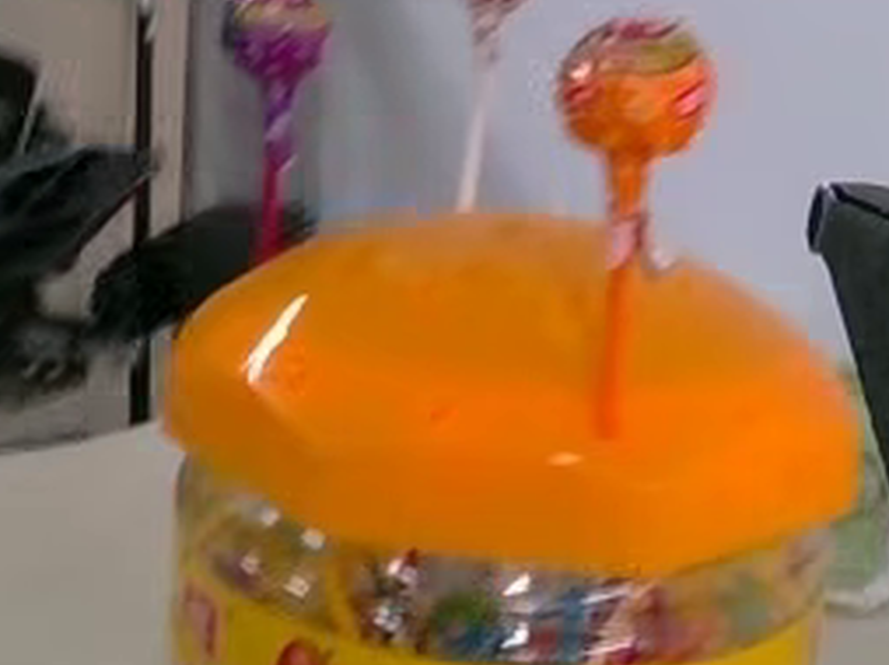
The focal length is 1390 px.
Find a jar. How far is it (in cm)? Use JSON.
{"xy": [495, 635], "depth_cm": 25.1}
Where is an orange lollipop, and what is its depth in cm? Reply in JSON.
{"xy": [635, 75], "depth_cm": 23.8}
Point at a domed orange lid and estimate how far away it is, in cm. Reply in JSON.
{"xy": [393, 379], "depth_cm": 26.2}
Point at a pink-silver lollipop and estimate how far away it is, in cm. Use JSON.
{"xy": [278, 22], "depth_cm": 33.7}
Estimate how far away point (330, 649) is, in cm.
26.1
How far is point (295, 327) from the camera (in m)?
0.284
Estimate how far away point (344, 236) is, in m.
0.323
